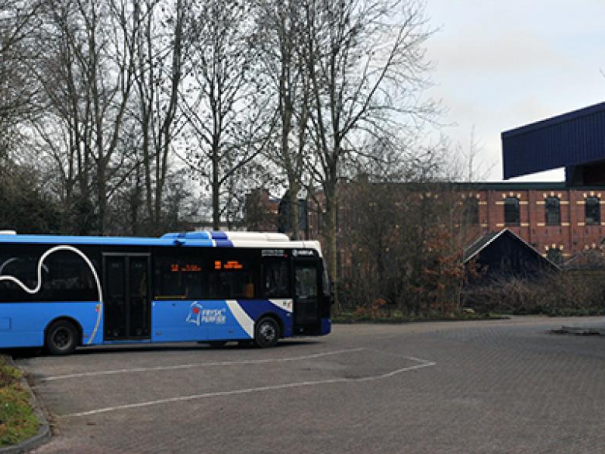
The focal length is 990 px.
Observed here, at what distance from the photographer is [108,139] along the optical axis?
44086mm

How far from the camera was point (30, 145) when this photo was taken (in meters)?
29.0

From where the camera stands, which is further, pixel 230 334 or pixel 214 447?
pixel 230 334

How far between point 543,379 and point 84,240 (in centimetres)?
1128

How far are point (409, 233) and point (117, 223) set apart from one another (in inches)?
611

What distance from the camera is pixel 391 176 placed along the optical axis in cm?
4038

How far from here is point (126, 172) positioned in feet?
145

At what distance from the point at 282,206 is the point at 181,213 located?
5.28 metres

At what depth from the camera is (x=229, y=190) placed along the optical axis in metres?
42.1

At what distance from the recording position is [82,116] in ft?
141

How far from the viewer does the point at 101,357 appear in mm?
21590

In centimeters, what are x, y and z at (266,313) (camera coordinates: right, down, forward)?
(-91, 218, 2491)

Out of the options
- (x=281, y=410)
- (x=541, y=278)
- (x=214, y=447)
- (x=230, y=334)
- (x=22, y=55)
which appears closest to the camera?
(x=214, y=447)

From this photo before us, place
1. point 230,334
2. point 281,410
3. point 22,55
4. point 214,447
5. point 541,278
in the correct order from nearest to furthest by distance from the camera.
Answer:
point 214,447
point 281,410
point 22,55
point 230,334
point 541,278

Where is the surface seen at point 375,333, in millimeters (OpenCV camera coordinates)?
(2228, 3230, 30096)

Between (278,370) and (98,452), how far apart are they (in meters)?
8.45

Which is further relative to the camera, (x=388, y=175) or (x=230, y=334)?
(x=388, y=175)

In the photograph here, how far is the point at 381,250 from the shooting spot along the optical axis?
38.8m

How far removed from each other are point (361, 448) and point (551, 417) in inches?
121

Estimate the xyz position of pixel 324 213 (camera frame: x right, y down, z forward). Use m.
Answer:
(0.91, -0.57, 40.65)

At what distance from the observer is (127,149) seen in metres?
44.0

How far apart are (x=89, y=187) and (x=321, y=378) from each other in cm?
2849

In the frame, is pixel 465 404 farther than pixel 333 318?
No
